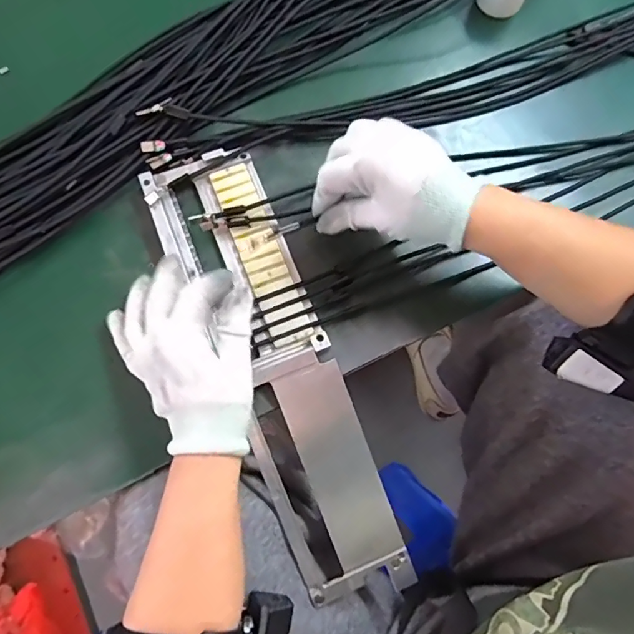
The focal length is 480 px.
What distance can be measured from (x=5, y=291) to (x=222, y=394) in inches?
8.44

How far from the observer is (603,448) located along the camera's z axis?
391 mm

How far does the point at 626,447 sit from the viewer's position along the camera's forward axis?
387mm

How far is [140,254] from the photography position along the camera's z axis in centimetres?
42.1

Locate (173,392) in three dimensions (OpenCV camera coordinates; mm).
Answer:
(-98, 52, 329)

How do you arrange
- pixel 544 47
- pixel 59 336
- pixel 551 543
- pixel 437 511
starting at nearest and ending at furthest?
pixel 59 336 → pixel 551 543 → pixel 544 47 → pixel 437 511

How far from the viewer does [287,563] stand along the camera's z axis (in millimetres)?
387

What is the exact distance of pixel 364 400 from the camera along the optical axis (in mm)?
1273

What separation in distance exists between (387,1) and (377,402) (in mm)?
969

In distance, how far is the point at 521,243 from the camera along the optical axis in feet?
1.105

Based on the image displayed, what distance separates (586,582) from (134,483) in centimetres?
32.3

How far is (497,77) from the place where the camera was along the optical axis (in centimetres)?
47.5

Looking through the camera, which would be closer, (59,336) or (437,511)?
(59,336)

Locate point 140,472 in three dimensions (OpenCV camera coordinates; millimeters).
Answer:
(-138, 122, 376)

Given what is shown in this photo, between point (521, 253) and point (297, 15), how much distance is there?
32.4 centimetres

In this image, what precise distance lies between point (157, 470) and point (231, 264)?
178 millimetres

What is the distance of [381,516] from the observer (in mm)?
683

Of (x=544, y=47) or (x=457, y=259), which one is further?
(x=544, y=47)

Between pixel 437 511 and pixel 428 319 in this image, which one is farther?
pixel 437 511

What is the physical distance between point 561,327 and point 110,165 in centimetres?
41.3

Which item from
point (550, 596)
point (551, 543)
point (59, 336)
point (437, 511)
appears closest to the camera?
point (550, 596)

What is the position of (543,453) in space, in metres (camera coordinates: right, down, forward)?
(0.197, 0.119, 0.418)

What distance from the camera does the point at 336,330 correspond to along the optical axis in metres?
0.406
